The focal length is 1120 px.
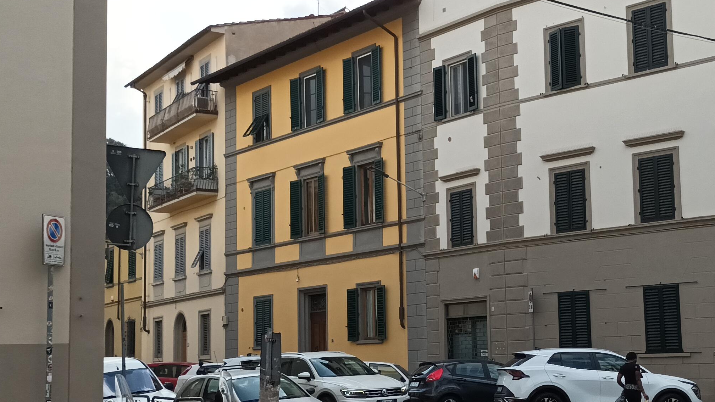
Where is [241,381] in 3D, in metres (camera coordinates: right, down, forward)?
(-2.02, 3.18, 20.04)

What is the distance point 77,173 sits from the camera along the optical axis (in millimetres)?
13940

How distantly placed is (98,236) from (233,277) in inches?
1036

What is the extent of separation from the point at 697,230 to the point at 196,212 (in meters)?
23.9

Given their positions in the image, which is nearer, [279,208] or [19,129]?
[19,129]

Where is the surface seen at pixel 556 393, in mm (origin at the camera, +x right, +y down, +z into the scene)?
(3974, 3863, 22169)

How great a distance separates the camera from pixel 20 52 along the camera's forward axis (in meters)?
13.8

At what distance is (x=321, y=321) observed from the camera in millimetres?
35770

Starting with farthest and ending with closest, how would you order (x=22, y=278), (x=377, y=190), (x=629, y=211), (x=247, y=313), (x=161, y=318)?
(x=161, y=318) → (x=247, y=313) → (x=377, y=190) → (x=629, y=211) → (x=22, y=278)

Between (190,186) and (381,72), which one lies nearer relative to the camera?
(381,72)

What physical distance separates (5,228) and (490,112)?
58.8 feet

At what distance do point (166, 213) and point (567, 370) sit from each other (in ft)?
88.3

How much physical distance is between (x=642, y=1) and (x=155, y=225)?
2847 centimetres

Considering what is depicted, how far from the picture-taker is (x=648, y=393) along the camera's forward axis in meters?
21.6

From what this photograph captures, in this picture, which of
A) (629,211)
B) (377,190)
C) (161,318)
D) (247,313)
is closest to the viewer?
(629,211)

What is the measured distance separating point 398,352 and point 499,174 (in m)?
6.29

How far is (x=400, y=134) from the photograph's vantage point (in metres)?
32.6

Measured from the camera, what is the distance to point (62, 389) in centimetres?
1342

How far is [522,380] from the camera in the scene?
22.3 m

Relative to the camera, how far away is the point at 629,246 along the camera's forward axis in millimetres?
25500

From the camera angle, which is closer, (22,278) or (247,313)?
(22,278)

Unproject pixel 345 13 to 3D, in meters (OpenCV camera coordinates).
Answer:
(-0.32, -5.66, 34.29)

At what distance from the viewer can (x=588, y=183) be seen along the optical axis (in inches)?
1049
